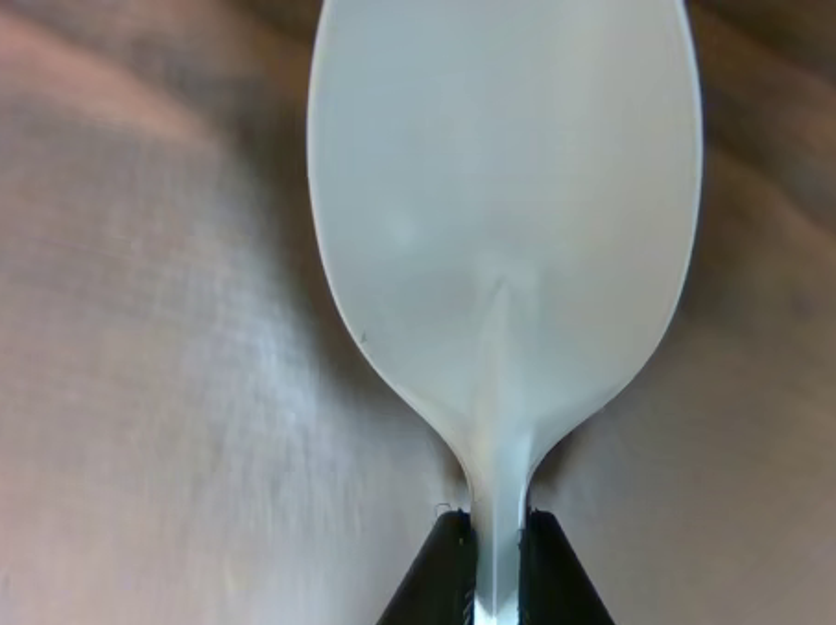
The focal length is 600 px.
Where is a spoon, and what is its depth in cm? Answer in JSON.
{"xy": [508, 144], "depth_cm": 6.9}
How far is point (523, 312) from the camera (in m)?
0.08
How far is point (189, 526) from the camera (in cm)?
10.9
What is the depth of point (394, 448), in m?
0.10
